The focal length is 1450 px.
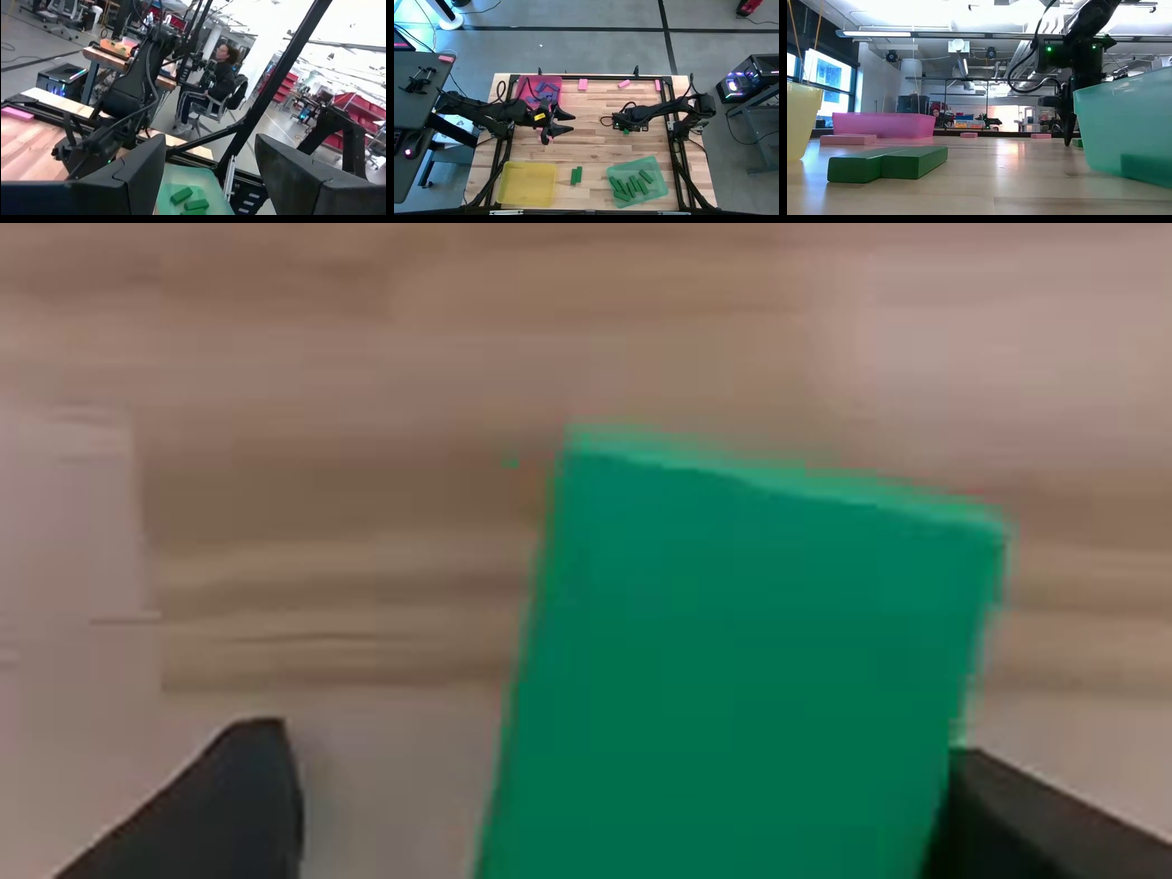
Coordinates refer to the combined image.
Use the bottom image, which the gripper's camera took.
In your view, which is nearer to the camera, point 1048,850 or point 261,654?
point 1048,850

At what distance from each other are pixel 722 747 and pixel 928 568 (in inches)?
0.67

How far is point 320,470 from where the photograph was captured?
0.335 ft

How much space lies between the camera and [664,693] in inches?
3.65

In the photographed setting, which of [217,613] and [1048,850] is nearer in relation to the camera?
[1048,850]

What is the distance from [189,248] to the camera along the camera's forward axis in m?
0.099

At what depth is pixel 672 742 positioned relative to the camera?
93 mm

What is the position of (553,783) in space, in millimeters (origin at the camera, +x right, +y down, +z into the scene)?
(-2, 15, 94)

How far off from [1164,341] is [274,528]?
6.3 centimetres

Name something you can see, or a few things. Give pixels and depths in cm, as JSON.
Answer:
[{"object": "green block", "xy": [708, 850], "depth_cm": 9.5}]

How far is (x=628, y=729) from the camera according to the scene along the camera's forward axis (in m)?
0.093

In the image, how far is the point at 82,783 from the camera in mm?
107

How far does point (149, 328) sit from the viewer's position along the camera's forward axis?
0.100 meters

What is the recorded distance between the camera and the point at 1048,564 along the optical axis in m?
0.104

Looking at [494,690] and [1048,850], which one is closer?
[1048,850]

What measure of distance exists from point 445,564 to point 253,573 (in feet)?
0.045

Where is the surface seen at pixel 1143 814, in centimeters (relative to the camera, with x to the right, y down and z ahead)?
(4.1, 2.0, 10.8)
